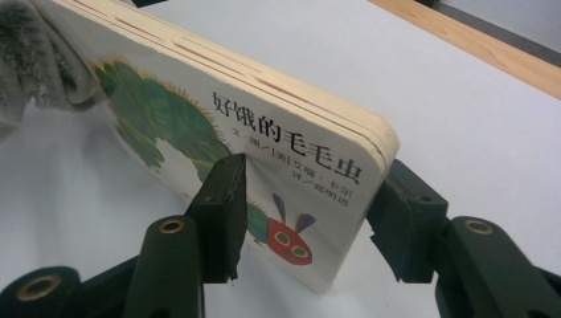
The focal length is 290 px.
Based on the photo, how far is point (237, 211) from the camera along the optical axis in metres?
0.08

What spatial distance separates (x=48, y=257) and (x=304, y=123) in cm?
20.1

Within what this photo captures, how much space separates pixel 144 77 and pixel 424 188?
98 millimetres

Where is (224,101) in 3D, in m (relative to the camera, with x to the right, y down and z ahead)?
(-0.016, -0.017, 0.083)

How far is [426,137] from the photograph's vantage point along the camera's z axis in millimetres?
237

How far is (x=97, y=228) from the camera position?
0.633 feet

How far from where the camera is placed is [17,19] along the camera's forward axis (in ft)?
0.46

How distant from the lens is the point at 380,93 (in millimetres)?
272

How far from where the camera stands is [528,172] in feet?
0.70

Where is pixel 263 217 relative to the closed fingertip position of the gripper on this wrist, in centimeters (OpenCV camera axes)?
(-1.6, 2.1, 2.0)

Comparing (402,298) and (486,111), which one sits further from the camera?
(486,111)

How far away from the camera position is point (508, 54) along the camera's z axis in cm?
34.2

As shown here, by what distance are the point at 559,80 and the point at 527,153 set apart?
0.537ft

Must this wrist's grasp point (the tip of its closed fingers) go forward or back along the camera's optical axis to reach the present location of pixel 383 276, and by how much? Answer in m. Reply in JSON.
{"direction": "forward", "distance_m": 0.057}

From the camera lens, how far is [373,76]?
11.40 inches

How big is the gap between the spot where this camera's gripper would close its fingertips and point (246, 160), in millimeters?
26

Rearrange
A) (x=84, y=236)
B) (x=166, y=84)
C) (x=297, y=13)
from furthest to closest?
(x=297, y=13)
(x=84, y=236)
(x=166, y=84)

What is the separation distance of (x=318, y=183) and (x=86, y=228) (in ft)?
0.60

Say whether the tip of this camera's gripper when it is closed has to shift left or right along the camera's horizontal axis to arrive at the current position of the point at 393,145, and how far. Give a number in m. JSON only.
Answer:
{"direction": "right", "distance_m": 0.018}

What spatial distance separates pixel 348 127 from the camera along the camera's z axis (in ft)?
0.22

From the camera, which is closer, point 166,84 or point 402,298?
point 166,84

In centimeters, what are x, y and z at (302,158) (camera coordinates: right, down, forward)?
(0.6, 0.0, 7.9)

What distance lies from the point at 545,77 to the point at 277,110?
15.38 inches

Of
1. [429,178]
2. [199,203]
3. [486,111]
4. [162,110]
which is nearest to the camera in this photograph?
[199,203]

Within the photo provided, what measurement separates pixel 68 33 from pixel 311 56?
0.755 ft

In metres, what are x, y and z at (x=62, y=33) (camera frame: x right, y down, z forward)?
(-0.106, -0.061, 0.139)

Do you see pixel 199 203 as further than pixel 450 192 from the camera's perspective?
No
